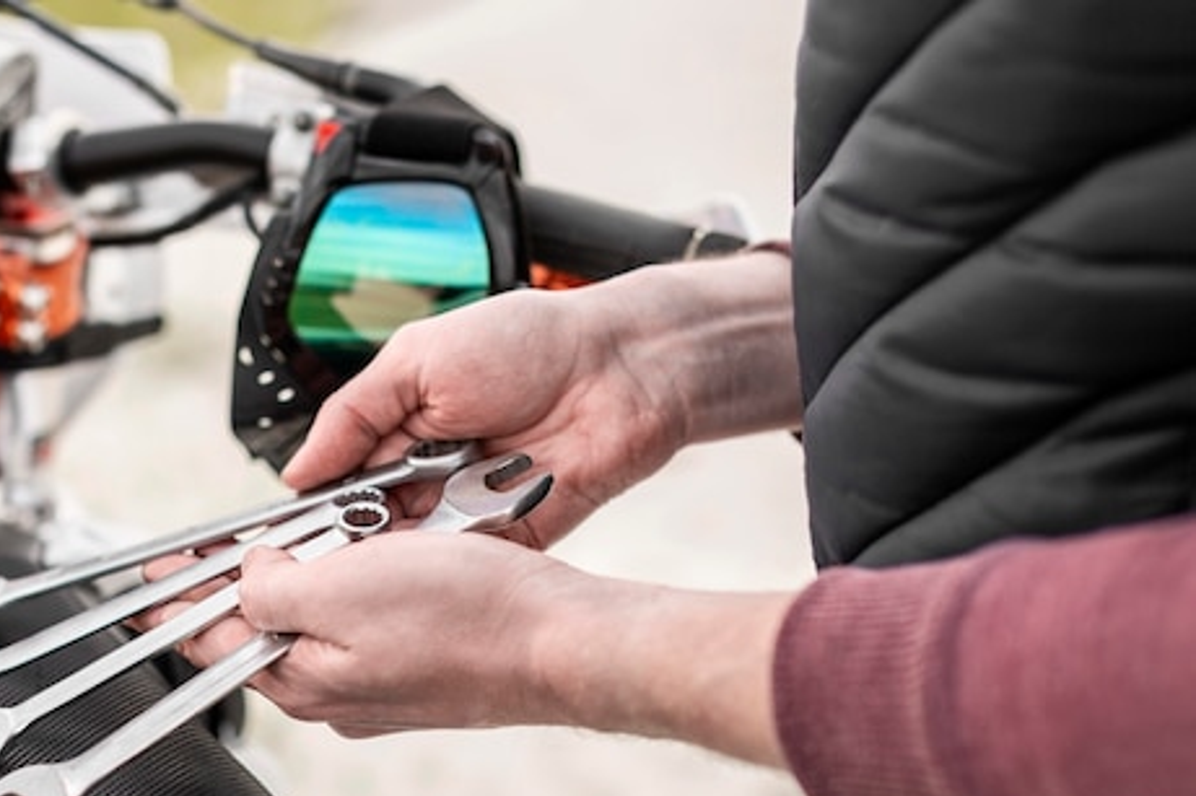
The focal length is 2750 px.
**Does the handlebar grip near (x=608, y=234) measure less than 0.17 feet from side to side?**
yes

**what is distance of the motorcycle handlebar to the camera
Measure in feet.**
Looks like 4.1 feet.

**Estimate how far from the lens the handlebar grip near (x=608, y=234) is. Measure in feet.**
The depth is 4.1 feet.

